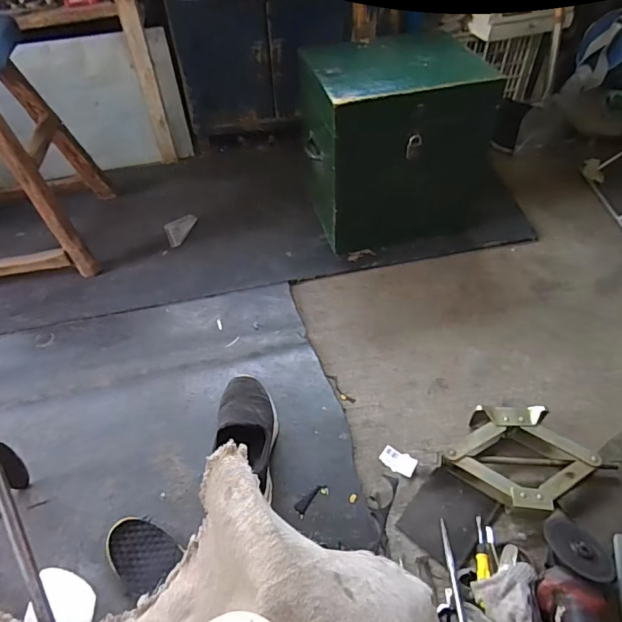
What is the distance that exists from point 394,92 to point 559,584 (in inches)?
31.21

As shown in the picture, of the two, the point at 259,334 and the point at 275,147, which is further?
the point at 275,147

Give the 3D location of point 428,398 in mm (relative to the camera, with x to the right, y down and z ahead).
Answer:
(218, 163, 883)

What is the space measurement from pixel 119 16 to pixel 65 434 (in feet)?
2.882

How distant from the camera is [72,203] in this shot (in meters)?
1.213

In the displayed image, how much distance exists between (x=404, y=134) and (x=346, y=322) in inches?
15.03

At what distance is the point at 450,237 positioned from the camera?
1107 millimetres

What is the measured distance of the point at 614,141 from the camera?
1236 mm

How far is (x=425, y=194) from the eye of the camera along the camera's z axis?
3.311 ft

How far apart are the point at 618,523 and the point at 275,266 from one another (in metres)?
0.778

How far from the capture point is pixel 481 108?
873mm

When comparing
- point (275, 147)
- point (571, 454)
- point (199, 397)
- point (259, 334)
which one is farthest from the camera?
point (275, 147)

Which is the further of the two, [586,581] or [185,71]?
[185,71]

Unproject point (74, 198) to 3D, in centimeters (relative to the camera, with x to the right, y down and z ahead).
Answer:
(-60.9, -28.9, 122.2)

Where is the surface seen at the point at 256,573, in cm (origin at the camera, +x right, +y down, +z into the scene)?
(-3.5, 16.8, 30.3)

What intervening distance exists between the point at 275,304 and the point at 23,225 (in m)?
0.678

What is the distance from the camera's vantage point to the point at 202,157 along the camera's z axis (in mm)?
1334

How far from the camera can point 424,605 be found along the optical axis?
0.410m

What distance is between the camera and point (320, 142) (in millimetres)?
975

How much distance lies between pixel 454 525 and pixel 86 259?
88.9 centimetres

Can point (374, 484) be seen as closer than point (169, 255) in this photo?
Yes

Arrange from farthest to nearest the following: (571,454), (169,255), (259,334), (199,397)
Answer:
(169,255) → (259,334) → (199,397) → (571,454)

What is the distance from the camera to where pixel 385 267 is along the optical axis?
3.484 ft
